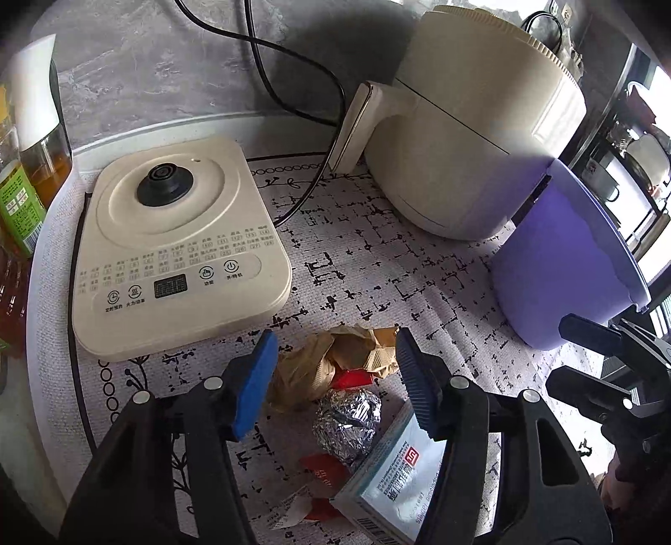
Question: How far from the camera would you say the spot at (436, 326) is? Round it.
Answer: 22 centimetres

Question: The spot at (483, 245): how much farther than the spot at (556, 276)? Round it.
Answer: 14 centimetres

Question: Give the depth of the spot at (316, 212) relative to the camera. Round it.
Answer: 26 centimetres

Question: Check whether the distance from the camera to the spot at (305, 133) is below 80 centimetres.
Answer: Yes

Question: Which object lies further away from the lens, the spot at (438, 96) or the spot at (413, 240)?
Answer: The spot at (413, 240)

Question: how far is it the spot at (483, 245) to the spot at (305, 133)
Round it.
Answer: 29 centimetres

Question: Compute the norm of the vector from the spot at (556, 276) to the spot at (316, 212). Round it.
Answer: 25 centimetres

